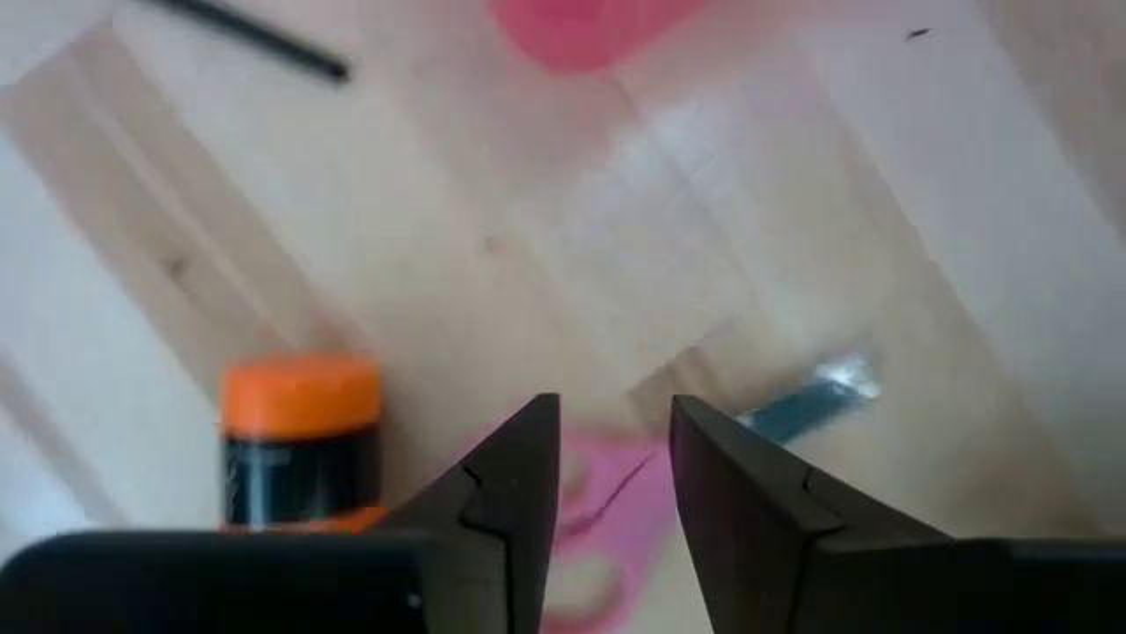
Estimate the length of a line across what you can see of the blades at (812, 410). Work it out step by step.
True size ≈ 1.2 cm
Edge pixels: (800, 387), (821, 426)
Apparent size = √((821 - 800)² + (426 - 387)²) = 44 px
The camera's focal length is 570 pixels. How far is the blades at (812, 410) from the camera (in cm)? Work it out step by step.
Distance from the camera = focal length × true size / apparent size = 570 × 1.2 / 44 = 15.5 cm
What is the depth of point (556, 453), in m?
0.10
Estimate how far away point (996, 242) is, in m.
0.15
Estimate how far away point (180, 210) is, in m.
0.14
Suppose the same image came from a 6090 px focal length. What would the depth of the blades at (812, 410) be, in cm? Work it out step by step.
Distance from the camera = focal length × true size / apparent size = 6090 × 1.2 / 44 = 166.1 cm
